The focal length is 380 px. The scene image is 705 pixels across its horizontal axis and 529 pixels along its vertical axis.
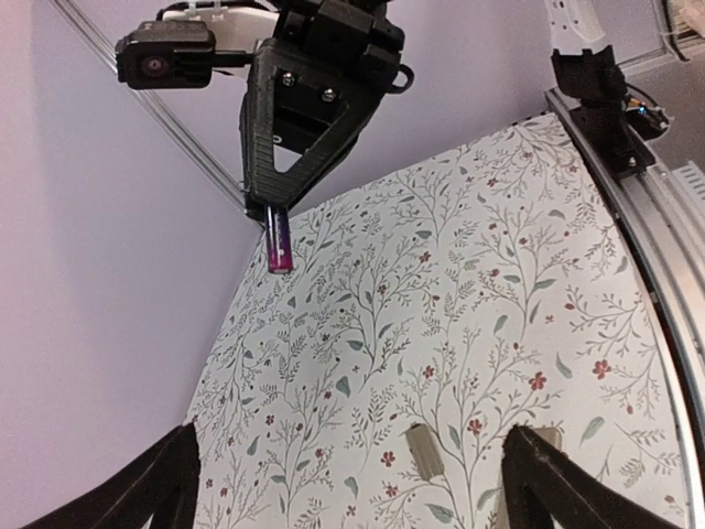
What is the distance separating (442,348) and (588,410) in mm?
179

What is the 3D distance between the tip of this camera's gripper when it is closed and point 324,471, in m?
0.344

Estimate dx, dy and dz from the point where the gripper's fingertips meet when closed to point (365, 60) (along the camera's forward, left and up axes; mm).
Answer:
(67, -7, 146)

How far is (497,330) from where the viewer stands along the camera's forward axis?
38.0cm

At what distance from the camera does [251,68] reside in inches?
6.34

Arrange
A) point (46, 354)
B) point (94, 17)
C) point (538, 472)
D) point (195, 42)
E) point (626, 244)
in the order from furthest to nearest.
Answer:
1. point (94, 17)
2. point (46, 354)
3. point (626, 244)
4. point (195, 42)
5. point (538, 472)

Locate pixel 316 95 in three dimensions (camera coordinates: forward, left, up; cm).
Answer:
(16.6, 1.6, 7.8)

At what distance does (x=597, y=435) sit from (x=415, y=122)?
0.642m

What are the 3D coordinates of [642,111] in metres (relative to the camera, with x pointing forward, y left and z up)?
(0.425, -0.449, 0.226)

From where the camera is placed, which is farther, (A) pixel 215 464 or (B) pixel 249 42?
(A) pixel 215 464

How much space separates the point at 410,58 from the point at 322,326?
0.507m

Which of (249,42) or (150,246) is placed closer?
(249,42)

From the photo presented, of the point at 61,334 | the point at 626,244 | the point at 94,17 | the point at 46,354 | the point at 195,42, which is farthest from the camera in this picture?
the point at 94,17

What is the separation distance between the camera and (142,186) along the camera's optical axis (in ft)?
2.289

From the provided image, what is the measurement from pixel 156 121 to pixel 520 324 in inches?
33.43

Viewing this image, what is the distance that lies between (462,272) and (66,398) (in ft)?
2.040

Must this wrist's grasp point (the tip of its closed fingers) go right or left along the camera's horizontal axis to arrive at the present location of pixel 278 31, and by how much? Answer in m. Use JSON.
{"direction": "left", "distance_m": 0.036}

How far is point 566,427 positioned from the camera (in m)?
0.269

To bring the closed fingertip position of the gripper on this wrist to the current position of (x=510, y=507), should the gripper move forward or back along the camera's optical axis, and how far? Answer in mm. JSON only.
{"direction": "back", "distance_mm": 17}

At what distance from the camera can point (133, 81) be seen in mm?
166

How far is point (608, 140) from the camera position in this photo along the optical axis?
421 mm

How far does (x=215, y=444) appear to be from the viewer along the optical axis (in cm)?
50.8

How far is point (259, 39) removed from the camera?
17.6 cm

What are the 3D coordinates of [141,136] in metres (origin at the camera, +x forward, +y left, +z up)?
(0.723, 0.464, 0.276)

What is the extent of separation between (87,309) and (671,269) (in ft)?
2.663

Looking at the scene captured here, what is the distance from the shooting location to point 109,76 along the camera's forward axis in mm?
674
